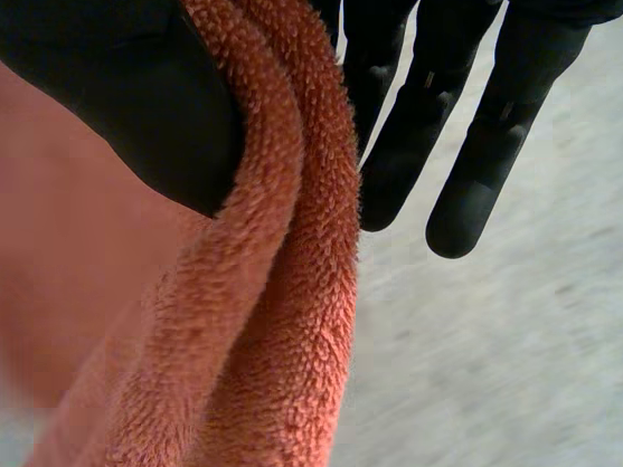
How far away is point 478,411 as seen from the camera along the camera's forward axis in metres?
0.488

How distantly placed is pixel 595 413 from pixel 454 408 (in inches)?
6.50

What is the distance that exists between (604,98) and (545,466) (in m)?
0.418

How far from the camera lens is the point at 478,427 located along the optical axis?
1.603 ft

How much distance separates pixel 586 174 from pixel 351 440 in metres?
0.393

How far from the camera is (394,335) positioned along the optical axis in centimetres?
48.0

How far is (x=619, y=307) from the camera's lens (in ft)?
1.597

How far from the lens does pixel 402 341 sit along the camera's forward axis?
48.1cm

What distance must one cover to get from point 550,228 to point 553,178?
0.055 metres

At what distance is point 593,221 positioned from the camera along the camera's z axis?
1.581ft

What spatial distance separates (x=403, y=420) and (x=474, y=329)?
5.11 inches

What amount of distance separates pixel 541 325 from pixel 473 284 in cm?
9.3

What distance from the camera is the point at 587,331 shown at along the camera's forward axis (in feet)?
1.598

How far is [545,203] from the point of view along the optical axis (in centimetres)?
47.9

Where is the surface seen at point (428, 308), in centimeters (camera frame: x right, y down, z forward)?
(12.9, 8.3, 48.0)

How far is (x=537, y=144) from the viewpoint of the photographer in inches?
18.75

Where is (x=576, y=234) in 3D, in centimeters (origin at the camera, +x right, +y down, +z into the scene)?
(29.4, 0.1, 48.2)

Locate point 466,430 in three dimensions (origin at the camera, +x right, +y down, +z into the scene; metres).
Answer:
(0.176, 0.223, 0.488)
